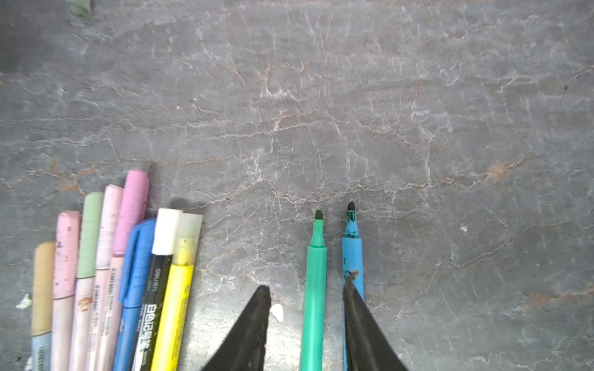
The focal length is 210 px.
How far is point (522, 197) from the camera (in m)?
0.180
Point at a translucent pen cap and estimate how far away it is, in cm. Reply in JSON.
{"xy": [190, 220], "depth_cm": 15.9}
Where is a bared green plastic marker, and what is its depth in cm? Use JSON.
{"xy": [312, 335], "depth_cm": 14.5}
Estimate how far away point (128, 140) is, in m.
0.179
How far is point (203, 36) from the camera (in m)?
0.197
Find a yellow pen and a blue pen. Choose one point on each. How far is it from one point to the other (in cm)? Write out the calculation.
Yellow pen: at (172, 322), depth ≈ 14.6 cm
Blue pen: at (137, 260), depth ≈ 15.3 cm
Difference across the image ≈ 4.8 cm
Depth difference = 15.3 - 14.6 = 0.7 cm
Straight-line distance = sqrt(difference across the image^2 + depth difference^2) = sqrt(4.8^2 + 0.7^2) = 4.9 cm
